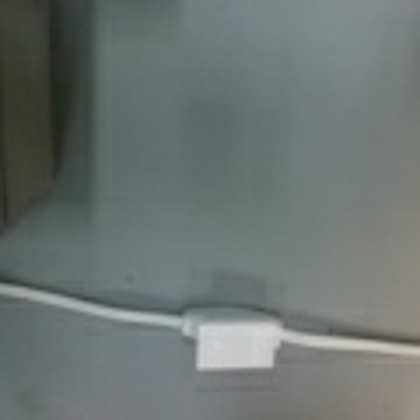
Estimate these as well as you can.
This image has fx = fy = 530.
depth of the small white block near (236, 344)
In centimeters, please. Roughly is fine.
About 30 centimeters.

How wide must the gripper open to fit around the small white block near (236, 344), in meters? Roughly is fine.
Around 0.03 meters across.

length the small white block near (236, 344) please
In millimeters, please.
It measures roughly 49 millimeters.

